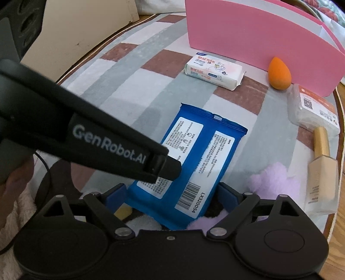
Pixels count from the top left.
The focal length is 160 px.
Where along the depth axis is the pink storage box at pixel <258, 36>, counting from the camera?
17.0 cm.
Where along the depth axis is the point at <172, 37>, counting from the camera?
28.5 cm.
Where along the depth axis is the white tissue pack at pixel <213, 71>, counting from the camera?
19.7 cm.
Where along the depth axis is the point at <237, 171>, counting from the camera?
16.2 cm.
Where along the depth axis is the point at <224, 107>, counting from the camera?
19.7 cm.
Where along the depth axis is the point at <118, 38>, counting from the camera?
31.7 cm.
